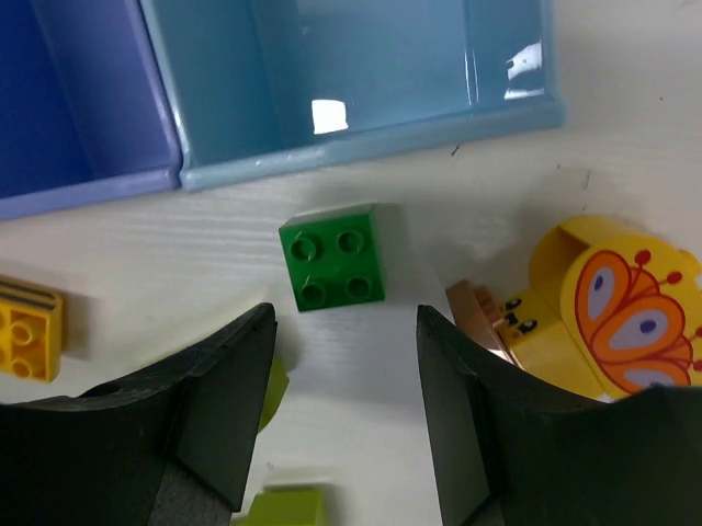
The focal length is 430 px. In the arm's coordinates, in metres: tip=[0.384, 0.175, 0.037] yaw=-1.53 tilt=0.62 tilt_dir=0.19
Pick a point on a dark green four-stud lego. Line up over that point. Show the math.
Dark green four-stud lego: pixel (330, 247)
Going straight down, the gripper lands at: (344, 312)
Error right in the picture ~ -0.005 m
Error up in the picture ~ 0.024 m
Picture right, in the arm's axes = (cos(yaw), sin(yaw)) = (cos(-1.53), sin(-1.53)) = (0.041, -0.999)
Picture up, in the arm's axes = (-sin(yaw), cos(yaw)) = (0.999, 0.041)
Move = error right * picture right + error up * picture up = -0.005 * (0.041, -0.999) + 0.024 * (0.999, 0.041) = (0.024, 0.006) m
Goal = tip + move = (0.384, 0.175) + (0.024, 0.006) = (0.408, 0.181) m
Length of the move = sqrt(0.024**2 + 0.006**2) = 0.025 m
Lined up already (within 0.02 m)? 0.025 >= 0.02, so no
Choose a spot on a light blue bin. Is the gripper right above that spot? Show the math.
Light blue bin: pixel (281, 87)
Going straight down, the gripper lands at: (344, 312)
Error right in the picture ~ -0.023 m
Error up in the picture ~ 0.076 m
Picture right, in the arm's axes = (cos(yaw), sin(yaw)) = (cos(-1.53), sin(-1.53)) = (0.041, -0.999)
Picture up, in the arm's axes = (-sin(yaw), cos(yaw)) = (0.999, 0.041)
Move = error right * picture right + error up * picture up = -0.023 * (0.041, -0.999) + 0.076 * (0.999, 0.041) = (0.075, 0.026) m
Goal = tip + move = (0.384, 0.175) + (0.075, 0.026) = (0.459, 0.201) m
Length of the move = sqrt(0.075**2 + 0.026**2) = 0.079 m
Lined up (within 0.02 m)? 0.079 >= 0.02, so no
